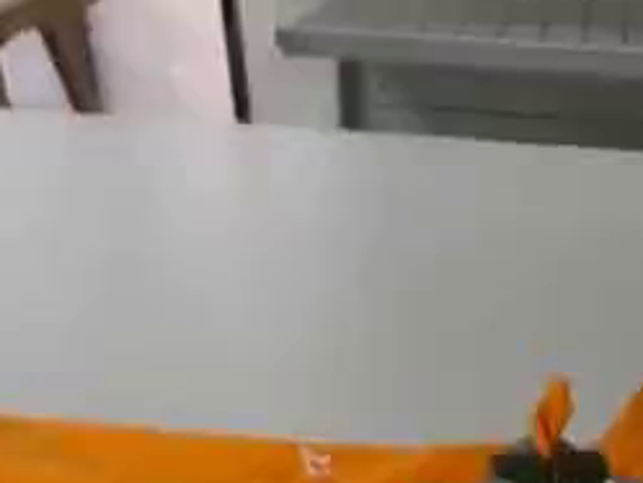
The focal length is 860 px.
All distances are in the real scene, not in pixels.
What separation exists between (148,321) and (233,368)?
0.060m

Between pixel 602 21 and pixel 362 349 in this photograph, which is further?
pixel 602 21

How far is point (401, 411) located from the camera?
34.0 cm

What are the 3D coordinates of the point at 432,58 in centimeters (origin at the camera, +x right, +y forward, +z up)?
(15.2, 117.6, 24.9)

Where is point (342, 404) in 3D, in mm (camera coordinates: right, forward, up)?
(9, 348, -65)

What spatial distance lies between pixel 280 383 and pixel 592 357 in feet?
0.438

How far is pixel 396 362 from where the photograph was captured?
1.215 ft

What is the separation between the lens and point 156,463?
0.318 m

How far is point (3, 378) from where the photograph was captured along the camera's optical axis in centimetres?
38.9

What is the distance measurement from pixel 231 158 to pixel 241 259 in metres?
0.149

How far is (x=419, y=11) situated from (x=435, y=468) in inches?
43.25

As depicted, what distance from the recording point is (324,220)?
508 mm

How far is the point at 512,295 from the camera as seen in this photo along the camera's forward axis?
412 mm

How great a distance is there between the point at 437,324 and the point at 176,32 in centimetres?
171.6

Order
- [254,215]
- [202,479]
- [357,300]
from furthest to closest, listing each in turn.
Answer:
[254,215] > [357,300] > [202,479]

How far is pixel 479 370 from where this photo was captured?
358 mm

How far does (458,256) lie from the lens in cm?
45.4

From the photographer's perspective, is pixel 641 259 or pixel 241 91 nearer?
pixel 641 259

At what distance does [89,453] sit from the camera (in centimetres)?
32.8

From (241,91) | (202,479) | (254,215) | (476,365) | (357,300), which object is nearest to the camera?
(202,479)

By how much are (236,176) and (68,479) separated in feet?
0.959

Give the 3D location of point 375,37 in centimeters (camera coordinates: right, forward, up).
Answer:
(7.7, 119.7, 27.7)
